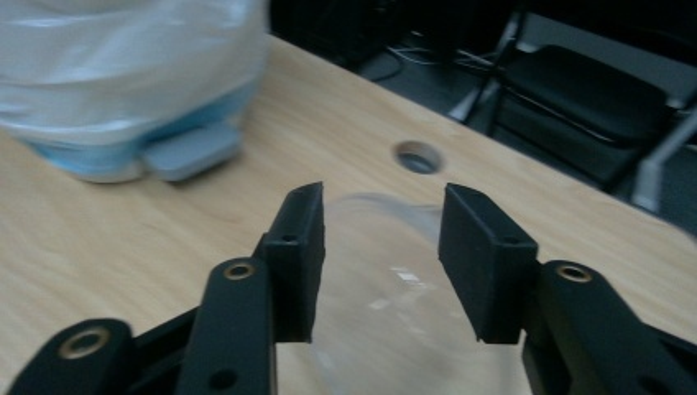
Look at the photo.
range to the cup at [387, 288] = 23.9 cm
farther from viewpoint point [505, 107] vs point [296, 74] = point [505, 107]
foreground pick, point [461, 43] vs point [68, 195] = point [68, 195]
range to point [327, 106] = 38.3 cm
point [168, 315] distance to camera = 20.7 cm
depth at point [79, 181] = 26.6 cm
